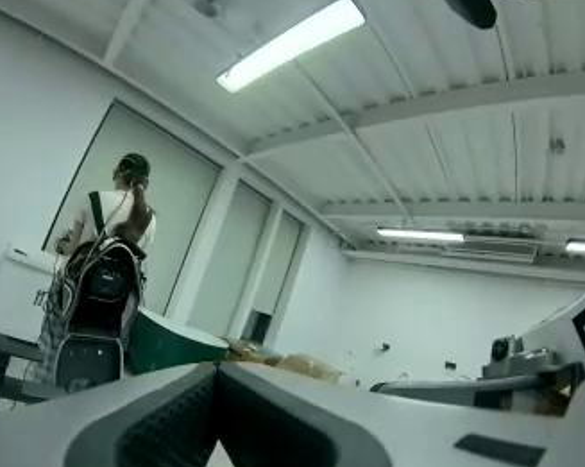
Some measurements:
straight-line distance the person at pixel <120, 208> to the spot at pixel <197, 140> - 2.2 m.
the spot at pixel <197, 140> depth from viewpoint - 3.0 m.
distance camera to the spot at pixel <185, 0> - 1.5 m.
foreground pick, the spot at pixel <127, 140> vs the person at pixel <120, 208> - The person at pixel <120, 208>.
3D distance between the spot at pixel <399, 274> and the spot at pixel <111, 24> - 5.2 m.
